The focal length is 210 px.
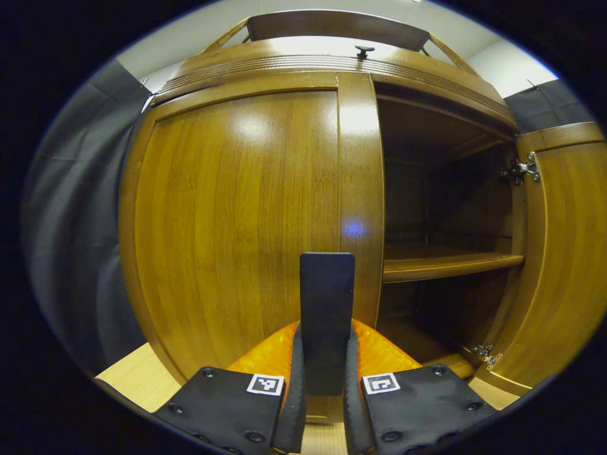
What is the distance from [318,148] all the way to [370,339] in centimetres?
18.0

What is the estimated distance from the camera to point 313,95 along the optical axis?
170 millimetres

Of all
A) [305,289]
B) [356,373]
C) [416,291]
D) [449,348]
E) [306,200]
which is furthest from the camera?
[416,291]

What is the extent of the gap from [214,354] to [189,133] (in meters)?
0.304

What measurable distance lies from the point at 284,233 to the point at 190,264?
4.42 inches

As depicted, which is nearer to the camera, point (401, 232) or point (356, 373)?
point (356, 373)

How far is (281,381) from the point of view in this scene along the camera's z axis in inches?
2.49

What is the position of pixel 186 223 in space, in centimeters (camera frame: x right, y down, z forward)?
(-12.4, -0.5, 18.9)

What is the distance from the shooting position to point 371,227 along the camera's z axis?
0.536 ft

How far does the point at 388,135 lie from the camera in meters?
0.303

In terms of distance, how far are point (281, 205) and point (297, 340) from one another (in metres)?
0.126

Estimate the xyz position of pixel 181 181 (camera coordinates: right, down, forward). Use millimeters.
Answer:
(-134, -57, 188)

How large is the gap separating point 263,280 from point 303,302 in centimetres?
6.9

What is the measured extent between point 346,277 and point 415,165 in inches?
20.52

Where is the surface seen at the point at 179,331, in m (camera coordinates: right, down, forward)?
(-0.163, 0.149, 0.192)

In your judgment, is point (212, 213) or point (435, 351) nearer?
point (212, 213)

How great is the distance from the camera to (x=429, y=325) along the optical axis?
1.319ft

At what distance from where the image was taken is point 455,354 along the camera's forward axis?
0.822 feet

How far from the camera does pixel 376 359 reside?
81 millimetres

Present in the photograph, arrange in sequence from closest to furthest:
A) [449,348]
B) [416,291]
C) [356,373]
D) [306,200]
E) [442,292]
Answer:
[356,373] → [306,200] → [449,348] → [442,292] → [416,291]

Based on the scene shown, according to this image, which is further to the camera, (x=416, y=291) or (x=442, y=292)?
(x=416, y=291)

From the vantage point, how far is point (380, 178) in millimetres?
164

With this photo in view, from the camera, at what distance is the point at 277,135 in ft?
0.577
